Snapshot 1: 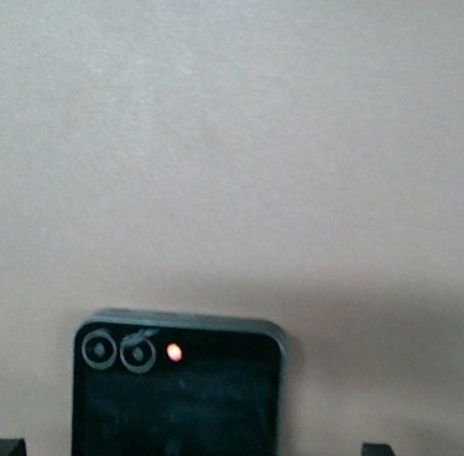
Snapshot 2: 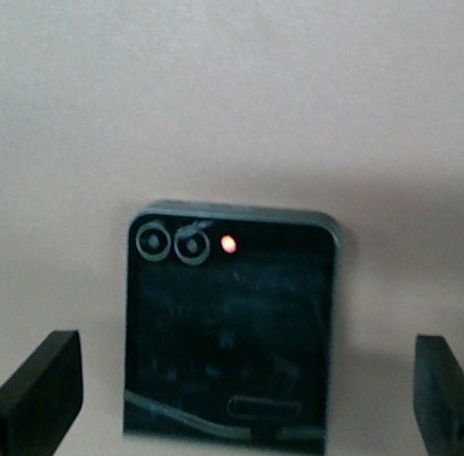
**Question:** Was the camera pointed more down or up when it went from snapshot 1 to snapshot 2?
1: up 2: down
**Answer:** 2: down

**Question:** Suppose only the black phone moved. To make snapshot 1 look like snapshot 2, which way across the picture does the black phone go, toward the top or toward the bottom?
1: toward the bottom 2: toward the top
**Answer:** 2: toward the top

